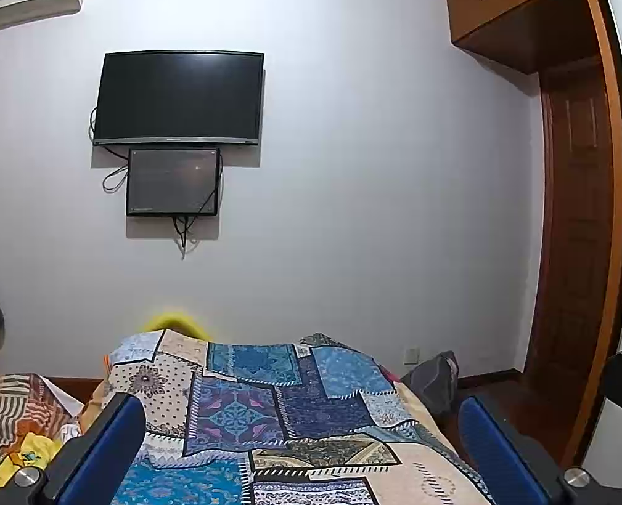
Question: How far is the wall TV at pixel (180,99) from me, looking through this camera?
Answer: 1.47 m

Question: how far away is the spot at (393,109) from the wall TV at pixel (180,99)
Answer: 1.03 m

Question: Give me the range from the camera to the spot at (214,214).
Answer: 1.56 m

